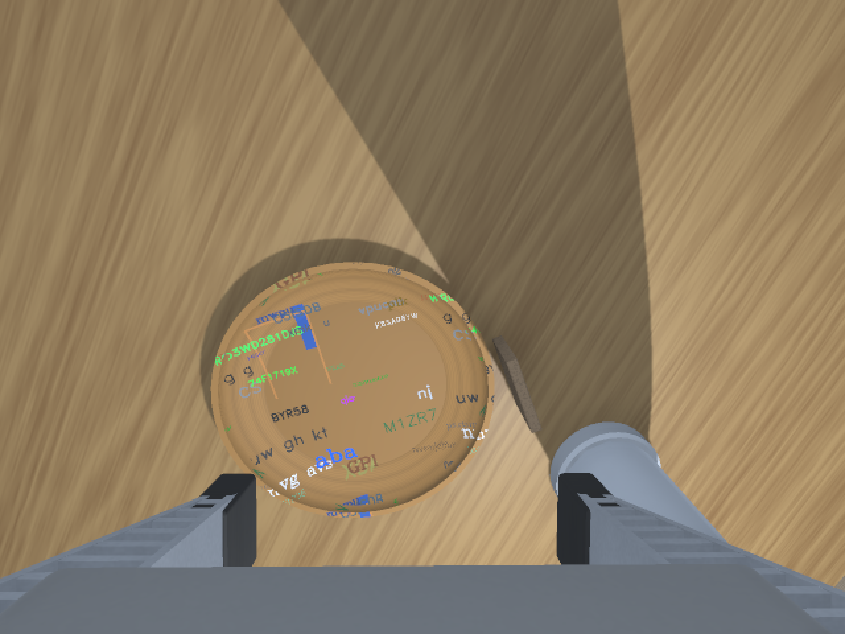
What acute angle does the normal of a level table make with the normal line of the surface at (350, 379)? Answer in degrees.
roughly 0°

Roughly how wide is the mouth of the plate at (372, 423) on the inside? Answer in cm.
roughly 20.1 centimeters

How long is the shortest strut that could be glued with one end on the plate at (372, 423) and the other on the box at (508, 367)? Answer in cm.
roughly 0.7 centimeters

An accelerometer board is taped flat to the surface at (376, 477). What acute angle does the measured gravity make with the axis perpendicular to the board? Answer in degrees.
roughly 23°

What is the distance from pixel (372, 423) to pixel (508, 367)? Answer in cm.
roughly 12.5 centimeters

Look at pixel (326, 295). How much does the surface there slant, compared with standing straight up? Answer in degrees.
roughly 67°

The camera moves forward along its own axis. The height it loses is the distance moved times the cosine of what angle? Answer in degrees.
roughly 19°

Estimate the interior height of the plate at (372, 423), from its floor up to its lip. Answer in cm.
roughly 1.9 centimeters

